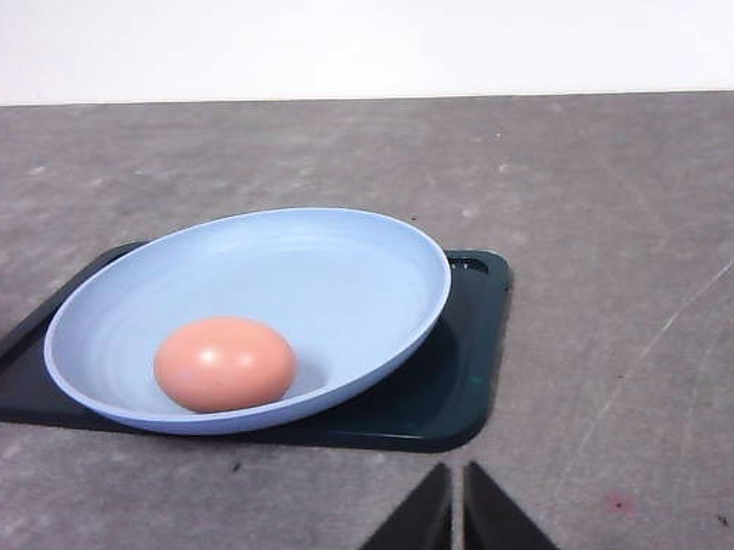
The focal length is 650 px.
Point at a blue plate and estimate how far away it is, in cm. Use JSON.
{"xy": [348, 283], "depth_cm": 38.0}
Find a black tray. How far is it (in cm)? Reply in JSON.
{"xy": [431, 405], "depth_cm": 29.7}
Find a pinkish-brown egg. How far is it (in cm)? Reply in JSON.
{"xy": [217, 364], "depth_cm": 27.2}
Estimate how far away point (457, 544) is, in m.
0.234
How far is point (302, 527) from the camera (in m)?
0.251
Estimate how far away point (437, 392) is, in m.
0.305
